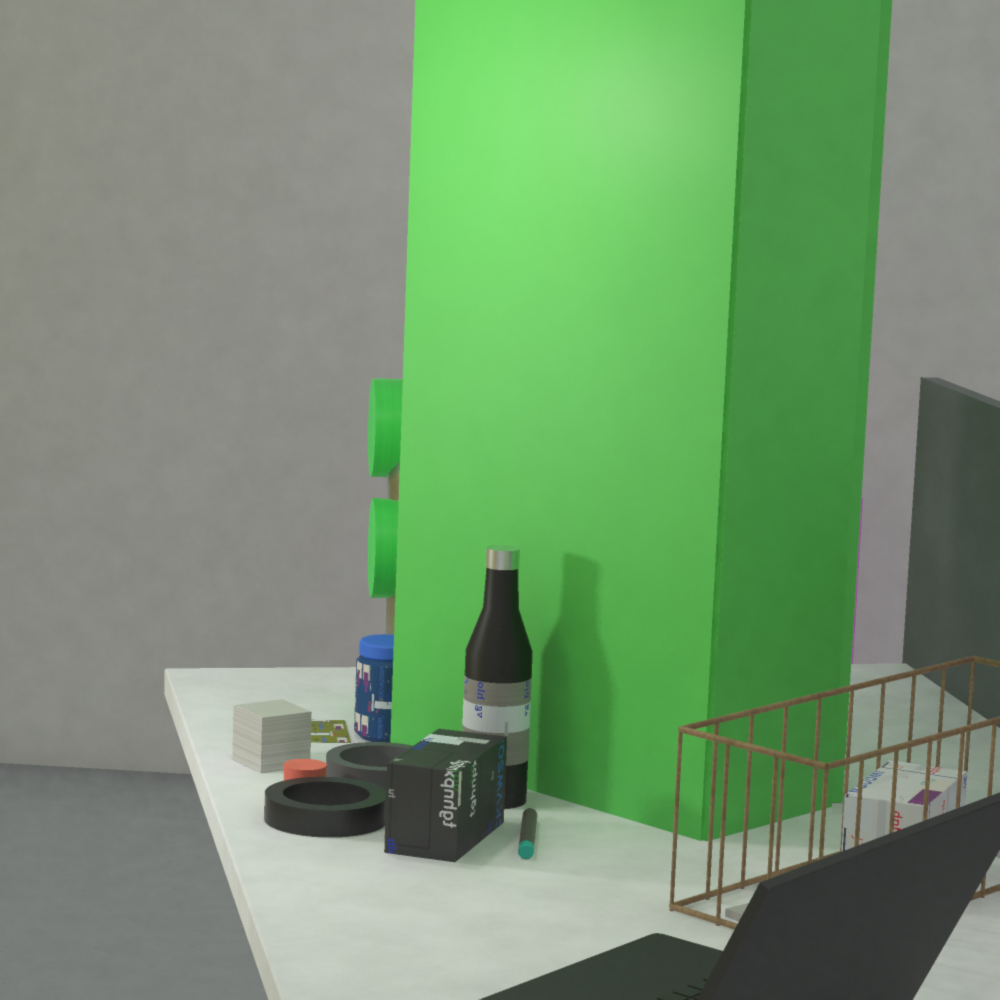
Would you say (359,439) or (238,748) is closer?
(238,748)

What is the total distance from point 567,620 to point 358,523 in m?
3.397

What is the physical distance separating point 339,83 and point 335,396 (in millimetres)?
640

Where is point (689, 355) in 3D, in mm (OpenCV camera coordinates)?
(161, -123, 2415)

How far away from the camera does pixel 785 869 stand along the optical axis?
2.366m

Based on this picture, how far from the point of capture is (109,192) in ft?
19.177

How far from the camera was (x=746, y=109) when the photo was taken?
235.2 cm

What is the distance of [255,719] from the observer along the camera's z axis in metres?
2.618

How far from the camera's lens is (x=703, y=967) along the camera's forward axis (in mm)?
2094

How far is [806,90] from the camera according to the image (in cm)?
240.4

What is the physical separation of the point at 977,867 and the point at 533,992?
0.327 m

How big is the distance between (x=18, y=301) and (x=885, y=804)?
12.748ft

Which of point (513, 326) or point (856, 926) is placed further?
point (513, 326)

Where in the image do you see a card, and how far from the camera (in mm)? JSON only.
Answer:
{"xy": [329, 731], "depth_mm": 2775}

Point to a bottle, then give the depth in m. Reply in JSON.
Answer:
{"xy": [501, 670], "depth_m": 2.508}

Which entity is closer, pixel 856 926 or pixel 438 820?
pixel 856 926

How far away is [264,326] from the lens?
19.251 feet

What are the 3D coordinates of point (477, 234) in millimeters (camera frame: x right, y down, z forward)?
(-20, -241, 2578)

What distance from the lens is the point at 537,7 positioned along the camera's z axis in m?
2.500
